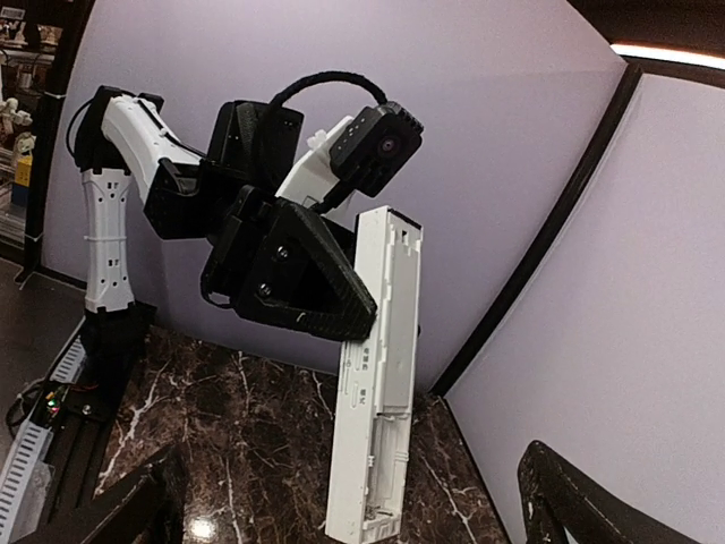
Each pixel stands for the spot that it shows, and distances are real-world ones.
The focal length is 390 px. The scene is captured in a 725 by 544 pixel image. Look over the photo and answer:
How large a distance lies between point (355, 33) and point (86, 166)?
45.7 cm

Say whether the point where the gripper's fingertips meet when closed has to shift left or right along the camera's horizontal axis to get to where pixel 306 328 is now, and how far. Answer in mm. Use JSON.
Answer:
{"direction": "left", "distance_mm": 21}

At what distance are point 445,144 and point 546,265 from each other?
368 millimetres

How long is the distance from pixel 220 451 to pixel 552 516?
560 mm

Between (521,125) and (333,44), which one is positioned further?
(521,125)

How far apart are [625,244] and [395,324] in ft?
2.26

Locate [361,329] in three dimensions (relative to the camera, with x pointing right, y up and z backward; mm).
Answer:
(4, -23, -157)

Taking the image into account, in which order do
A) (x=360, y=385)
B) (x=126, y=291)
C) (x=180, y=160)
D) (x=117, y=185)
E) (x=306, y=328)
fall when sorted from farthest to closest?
(x=126, y=291) > (x=117, y=185) > (x=180, y=160) > (x=306, y=328) > (x=360, y=385)

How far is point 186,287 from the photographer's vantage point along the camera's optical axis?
2.350 feet

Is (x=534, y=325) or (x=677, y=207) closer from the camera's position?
(x=677, y=207)

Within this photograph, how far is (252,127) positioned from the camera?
0.836ft

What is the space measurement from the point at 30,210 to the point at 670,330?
45.50 inches

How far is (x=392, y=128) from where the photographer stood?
7.84 inches

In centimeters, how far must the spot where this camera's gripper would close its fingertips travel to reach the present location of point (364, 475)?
5.4

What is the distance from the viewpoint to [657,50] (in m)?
1.60

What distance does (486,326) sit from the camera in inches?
35.19

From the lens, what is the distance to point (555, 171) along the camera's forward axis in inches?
29.70

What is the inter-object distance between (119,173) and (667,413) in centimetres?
88.5

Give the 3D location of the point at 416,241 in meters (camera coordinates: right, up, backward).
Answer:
(0.031, 0.015, -0.183)

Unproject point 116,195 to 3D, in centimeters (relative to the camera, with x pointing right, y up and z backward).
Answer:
(-31.8, 10.4, -45.0)

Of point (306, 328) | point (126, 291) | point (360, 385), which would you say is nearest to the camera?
point (360, 385)

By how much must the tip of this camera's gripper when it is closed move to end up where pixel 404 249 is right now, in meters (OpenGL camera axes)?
(0.024, 0.062, -0.082)

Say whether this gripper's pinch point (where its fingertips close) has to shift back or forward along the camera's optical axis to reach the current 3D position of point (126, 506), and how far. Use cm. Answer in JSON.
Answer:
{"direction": "back", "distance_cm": 3.2}

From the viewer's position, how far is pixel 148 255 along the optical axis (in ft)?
2.20

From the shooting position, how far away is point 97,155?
0.41 meters

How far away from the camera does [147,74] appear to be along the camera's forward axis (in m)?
0.52

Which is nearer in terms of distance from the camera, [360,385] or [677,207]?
[360,385]
